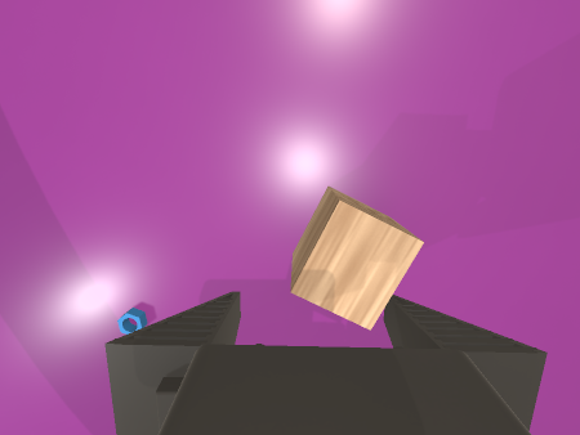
Query: From the nut at 126,322, how far is the block at 351,259?
Result: 14.0 cm.
Query: Between the spot at 455,153 and the spot at 249,176, what's the distance?
Result: 10.8 cm.
Query: Could you check if the spot at 455,153 is closer to the camera than 9 cm? Yes or no?
Result: No.
Query: Find the depth of the block at 351,259.
Result: 12.2 cm.
Query: What distance separates the nut at 126,322 from the camera?
Result: 18.2 cm.
Query: Depth to the spot at 286,97, please.
Result: 15.5 cm.
